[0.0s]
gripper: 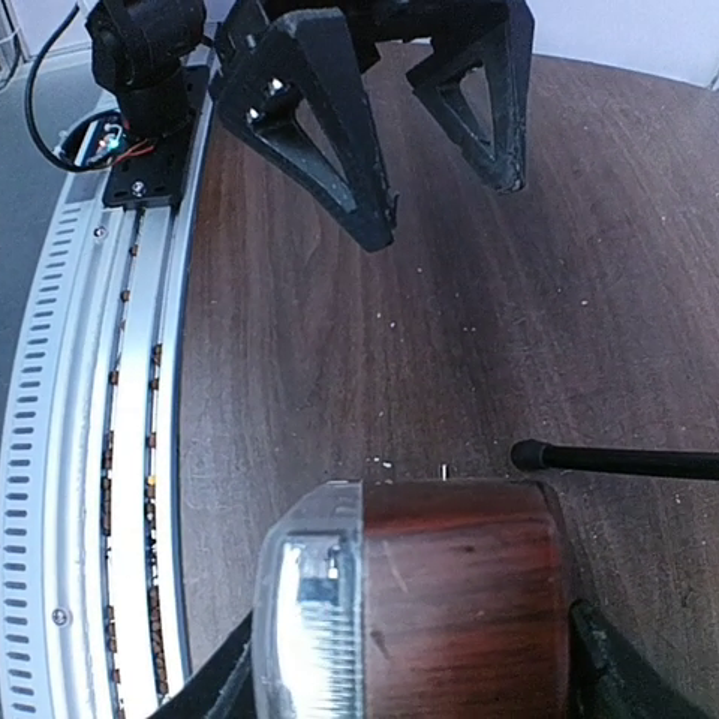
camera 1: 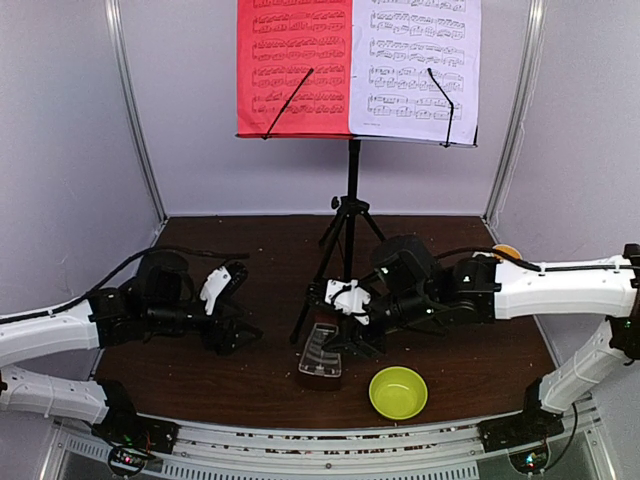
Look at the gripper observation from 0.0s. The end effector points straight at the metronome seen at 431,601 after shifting 1 millimetre right and 30 millimetres up.
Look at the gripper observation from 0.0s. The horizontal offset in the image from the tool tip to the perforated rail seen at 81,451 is 210 millimetres left.
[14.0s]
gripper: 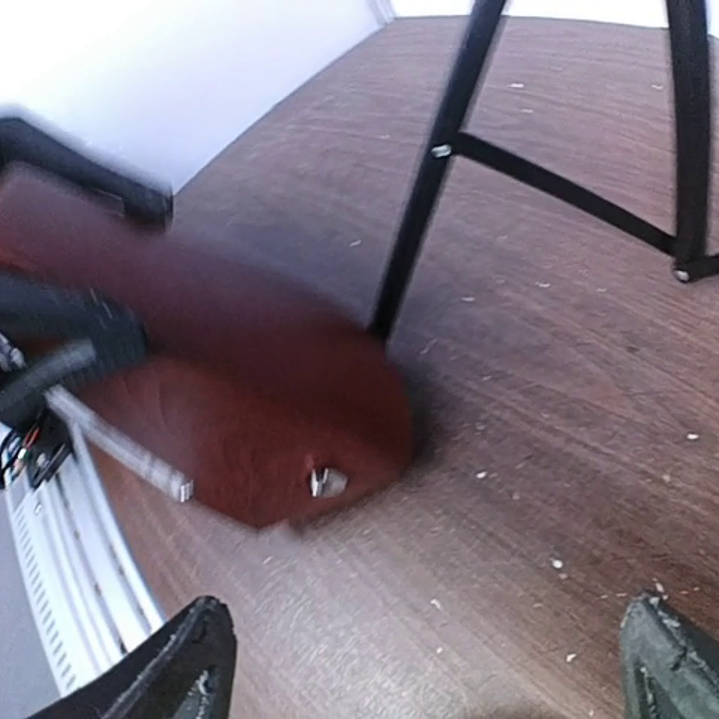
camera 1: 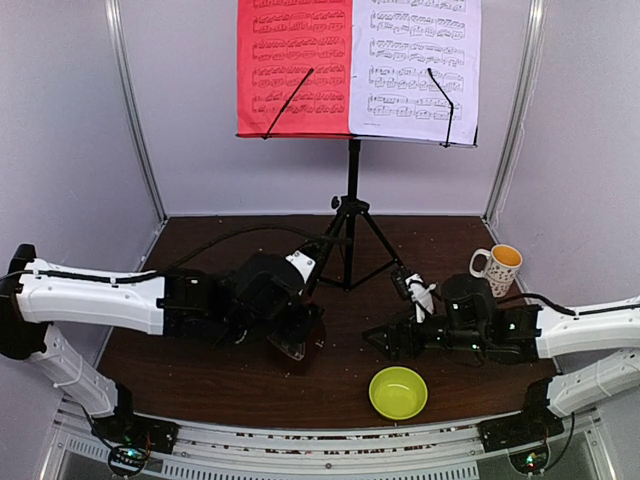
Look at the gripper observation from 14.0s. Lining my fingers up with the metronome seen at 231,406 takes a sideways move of 70 millimetres left.
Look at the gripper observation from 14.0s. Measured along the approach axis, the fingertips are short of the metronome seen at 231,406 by 93 millimetres.
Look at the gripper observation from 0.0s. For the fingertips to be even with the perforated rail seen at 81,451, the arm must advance 156 millimetres.
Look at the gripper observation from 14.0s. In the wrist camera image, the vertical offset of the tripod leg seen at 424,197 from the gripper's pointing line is 66 millimetres up.
